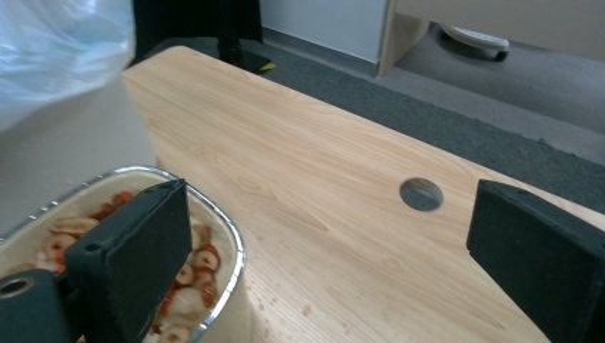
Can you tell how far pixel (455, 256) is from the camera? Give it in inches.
Around 12.1 inches.
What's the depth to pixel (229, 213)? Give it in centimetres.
Around 35.0 centimetres.
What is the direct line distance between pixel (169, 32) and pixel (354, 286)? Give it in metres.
Around 1.655 metres.
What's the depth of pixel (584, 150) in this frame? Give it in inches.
Around 47.2 inches.
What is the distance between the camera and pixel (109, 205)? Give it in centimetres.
Around 21.7 centimetres.
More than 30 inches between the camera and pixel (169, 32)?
Yep.
